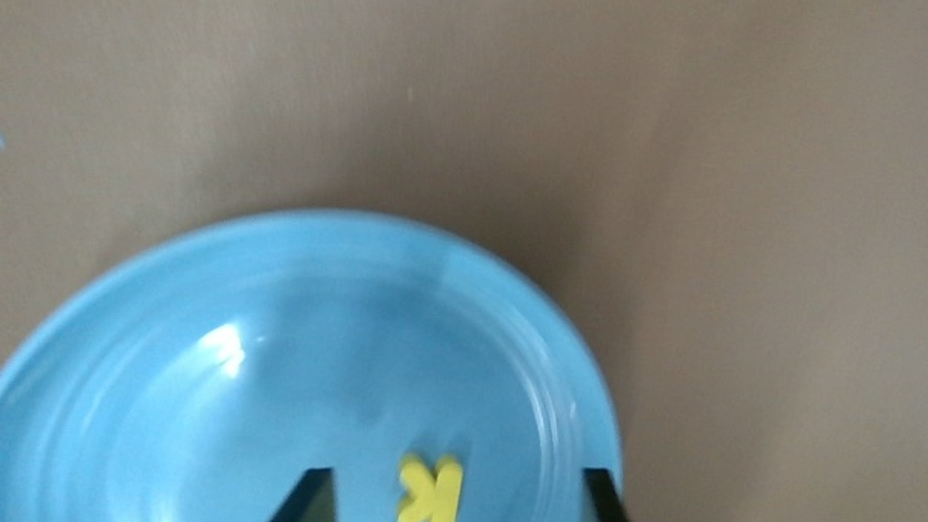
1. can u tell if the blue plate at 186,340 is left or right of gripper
left
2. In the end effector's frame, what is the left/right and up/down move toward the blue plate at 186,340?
left 84 mm, then up 39 mm
